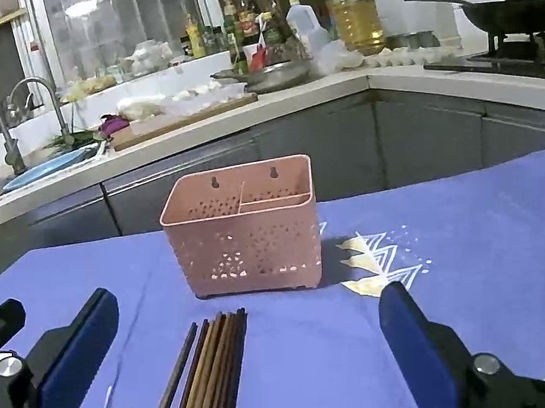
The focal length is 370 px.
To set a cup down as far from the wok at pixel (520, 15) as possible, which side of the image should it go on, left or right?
left
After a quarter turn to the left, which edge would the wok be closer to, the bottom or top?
top
